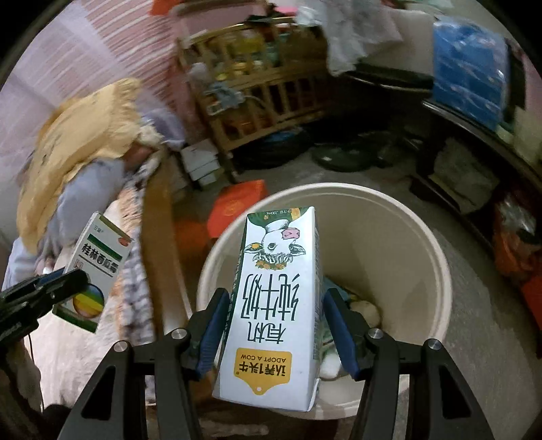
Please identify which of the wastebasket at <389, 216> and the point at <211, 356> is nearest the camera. The point at <211, 356>
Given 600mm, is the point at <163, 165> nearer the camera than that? Yes
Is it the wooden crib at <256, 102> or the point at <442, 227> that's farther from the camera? The wooden crib at <256, 102>
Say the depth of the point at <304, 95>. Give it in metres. 0.908m
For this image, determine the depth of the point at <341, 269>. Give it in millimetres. 380mm
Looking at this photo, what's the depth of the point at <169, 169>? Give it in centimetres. 48.9cm
